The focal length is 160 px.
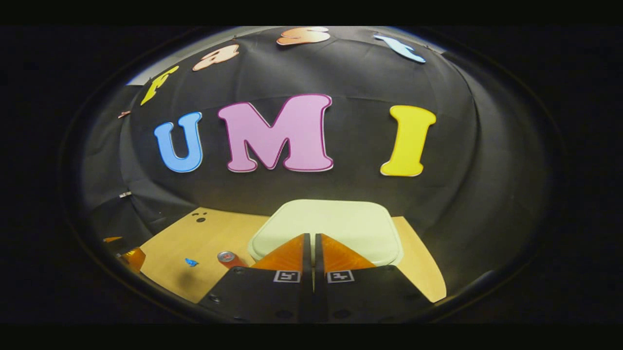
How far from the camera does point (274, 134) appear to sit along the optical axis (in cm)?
44.7

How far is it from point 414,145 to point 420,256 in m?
0.462

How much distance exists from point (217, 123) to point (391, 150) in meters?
0.601

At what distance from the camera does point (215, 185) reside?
1.956 feet

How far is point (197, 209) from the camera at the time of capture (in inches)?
31.33

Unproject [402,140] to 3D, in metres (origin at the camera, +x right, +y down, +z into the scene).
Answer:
(0.294, -0.142, 0.422)

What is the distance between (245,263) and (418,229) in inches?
33.20

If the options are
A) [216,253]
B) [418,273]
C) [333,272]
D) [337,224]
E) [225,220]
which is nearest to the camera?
[333,272]

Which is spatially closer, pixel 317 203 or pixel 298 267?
pixel 298 267

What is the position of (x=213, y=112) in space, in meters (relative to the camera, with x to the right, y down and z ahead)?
(-0.343, -0.267, 0.407)

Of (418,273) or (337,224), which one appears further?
(418,273)

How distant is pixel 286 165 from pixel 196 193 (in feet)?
1.757

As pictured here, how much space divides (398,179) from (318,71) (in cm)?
49.6

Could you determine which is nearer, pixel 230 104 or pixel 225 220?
pixel 230 104

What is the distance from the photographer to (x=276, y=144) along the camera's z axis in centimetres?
46.6

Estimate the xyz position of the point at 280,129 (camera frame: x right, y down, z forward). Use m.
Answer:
(-0.096, -0.172, 0.439)

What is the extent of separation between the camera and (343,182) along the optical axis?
52.7cm

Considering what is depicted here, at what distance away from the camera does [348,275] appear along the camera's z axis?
7.2 centimetres

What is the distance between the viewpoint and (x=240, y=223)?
0.687 metres

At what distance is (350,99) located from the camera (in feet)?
1.253

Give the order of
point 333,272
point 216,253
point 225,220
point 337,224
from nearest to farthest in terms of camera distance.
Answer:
point 333,272
point 337,224
point 216,253
point 225,220

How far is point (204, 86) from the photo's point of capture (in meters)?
0.357

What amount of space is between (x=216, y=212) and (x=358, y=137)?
871 millimetres
